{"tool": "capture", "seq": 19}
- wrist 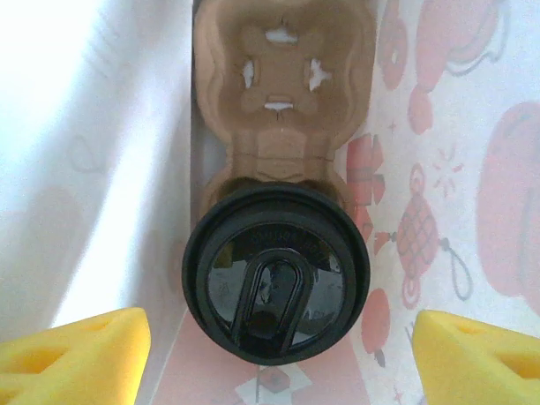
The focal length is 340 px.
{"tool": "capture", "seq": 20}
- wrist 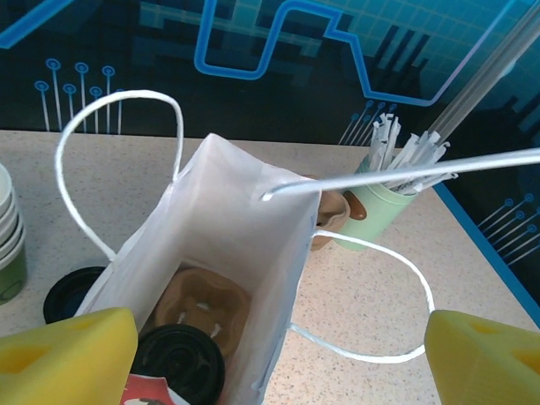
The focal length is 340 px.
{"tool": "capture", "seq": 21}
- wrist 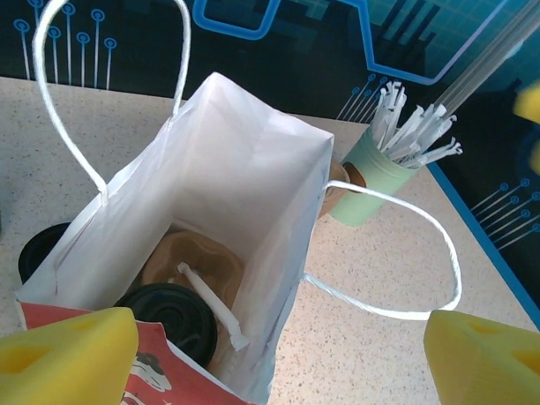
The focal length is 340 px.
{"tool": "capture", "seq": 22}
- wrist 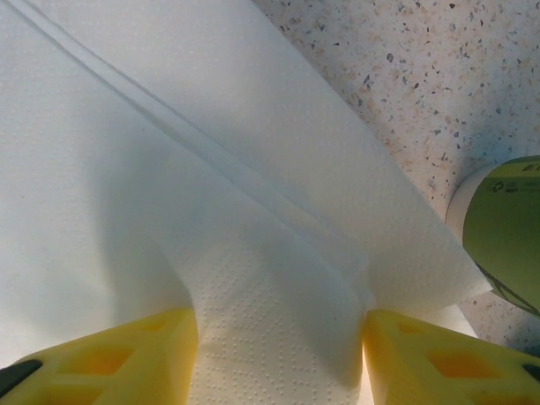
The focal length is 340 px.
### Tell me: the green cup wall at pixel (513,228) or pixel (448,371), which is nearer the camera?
pixel (448,371)

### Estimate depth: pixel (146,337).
approximately 7.4 cm

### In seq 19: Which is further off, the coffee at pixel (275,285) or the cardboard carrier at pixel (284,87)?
the cardboard carrier

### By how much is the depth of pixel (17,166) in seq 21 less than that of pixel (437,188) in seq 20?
46.5 cm

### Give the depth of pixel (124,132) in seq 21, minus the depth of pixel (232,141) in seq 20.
-18.2 cm

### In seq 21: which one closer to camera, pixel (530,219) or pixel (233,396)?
pixel (233,396)

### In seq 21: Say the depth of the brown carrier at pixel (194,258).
approximately 42.9 cm

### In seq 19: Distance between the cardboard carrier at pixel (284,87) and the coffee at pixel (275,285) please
approximately 14.5 cm

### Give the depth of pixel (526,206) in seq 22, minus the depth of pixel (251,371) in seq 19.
-5.5 cm

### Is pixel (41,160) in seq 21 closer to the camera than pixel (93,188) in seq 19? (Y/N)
N

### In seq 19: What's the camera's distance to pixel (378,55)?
approximately 19.4 cm

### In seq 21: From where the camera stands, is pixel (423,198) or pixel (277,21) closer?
pixel (277,21)

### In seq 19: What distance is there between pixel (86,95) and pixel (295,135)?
approximately 14.1 cm

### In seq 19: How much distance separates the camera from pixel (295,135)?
approximately 22.2 cm

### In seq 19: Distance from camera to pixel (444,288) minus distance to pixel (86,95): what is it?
approximately 2.4 cm

